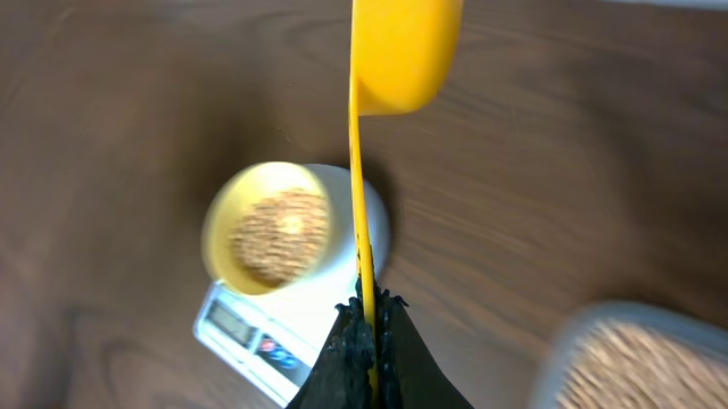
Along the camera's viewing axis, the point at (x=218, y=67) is 535 mm out.
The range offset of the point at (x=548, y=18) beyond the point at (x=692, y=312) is 113 mm.
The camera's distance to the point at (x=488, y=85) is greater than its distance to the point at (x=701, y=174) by 88 mm.
